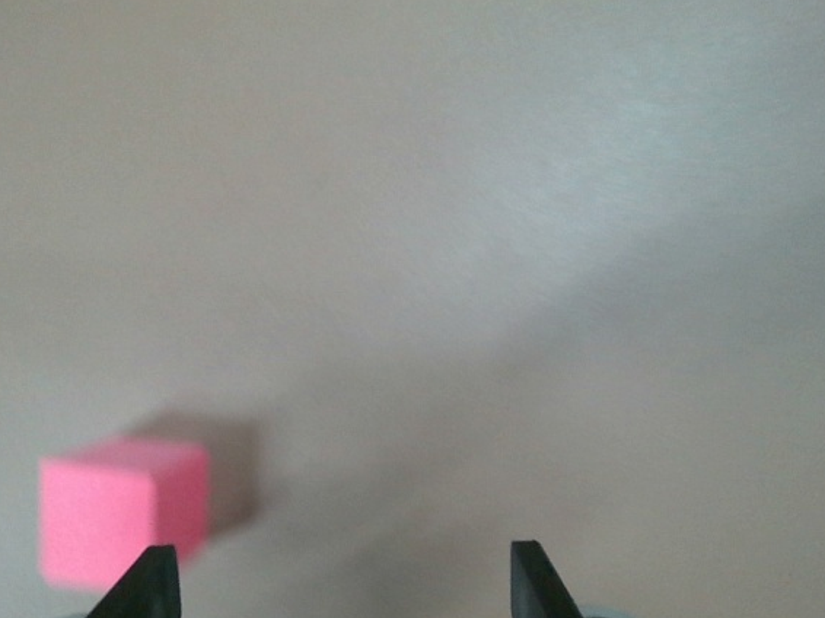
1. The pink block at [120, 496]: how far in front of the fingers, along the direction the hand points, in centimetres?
10.5 centimetres
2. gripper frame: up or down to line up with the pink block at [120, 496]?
down
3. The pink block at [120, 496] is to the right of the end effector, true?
no
